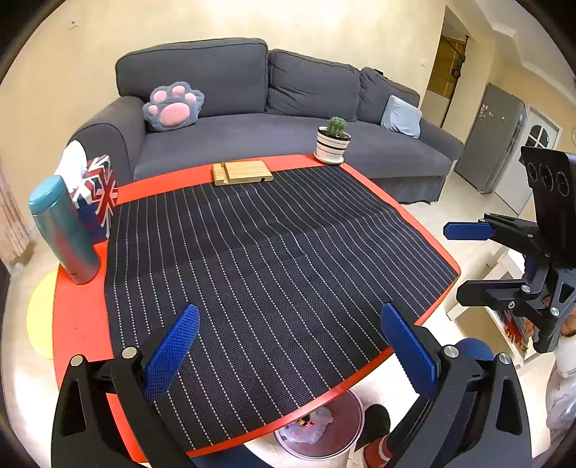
Measure the straight-line distance from point (297,271) to point (277,350). Use cm. Number only.
11.9

Check whether the camera can see a long dark grey sofa. Reply YES or NO.
YES

please estimate depth for the flat wooden stand
Use cm. Number only.
45.6

